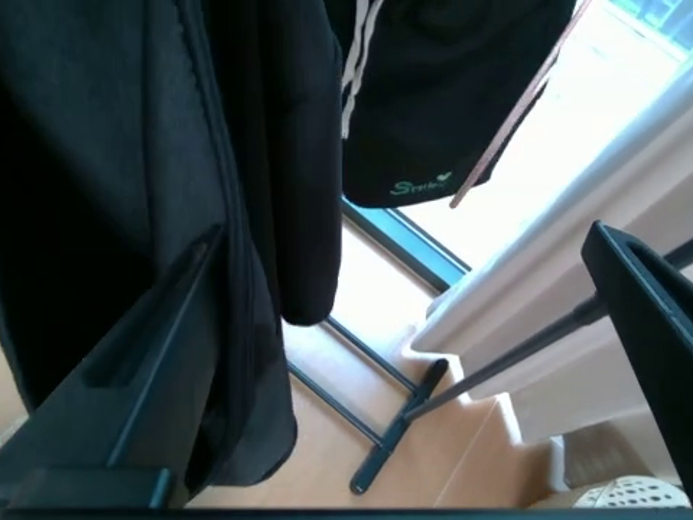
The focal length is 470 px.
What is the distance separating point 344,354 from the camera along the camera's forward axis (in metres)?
1.244

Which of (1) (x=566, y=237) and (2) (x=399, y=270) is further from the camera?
(2) (x=399, y=270)

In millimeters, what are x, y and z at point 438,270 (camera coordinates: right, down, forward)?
(261, 30, 1324)

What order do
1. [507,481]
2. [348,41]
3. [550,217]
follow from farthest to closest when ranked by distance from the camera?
[507,481]
[550,217]
[348,41]

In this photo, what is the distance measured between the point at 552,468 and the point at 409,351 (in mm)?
486

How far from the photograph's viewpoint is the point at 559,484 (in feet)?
3.876

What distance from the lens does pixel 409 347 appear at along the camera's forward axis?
4.196 ft

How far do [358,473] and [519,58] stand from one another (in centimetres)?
94.7

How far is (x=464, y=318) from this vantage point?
1.007 m

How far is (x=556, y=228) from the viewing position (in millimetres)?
702

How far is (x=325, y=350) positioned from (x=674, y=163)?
2.952 ft

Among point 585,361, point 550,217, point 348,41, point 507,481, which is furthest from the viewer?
point 507,481

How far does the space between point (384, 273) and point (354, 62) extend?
37.10 inches

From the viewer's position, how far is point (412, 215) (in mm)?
1383

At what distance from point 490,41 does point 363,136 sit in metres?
0.187

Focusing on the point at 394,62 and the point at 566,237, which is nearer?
the point at 394,62

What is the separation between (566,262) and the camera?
0.770 m

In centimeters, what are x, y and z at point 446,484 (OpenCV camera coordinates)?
(24.9, 55.6, 114.6)

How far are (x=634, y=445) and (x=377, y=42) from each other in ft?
3.213

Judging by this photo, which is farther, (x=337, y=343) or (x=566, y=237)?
(x=337, y=343)

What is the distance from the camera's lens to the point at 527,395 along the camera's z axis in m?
1.146

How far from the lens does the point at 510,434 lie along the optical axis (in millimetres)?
1230

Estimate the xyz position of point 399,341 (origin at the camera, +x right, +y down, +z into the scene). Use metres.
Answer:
(0.145, 0.223, 1.282)
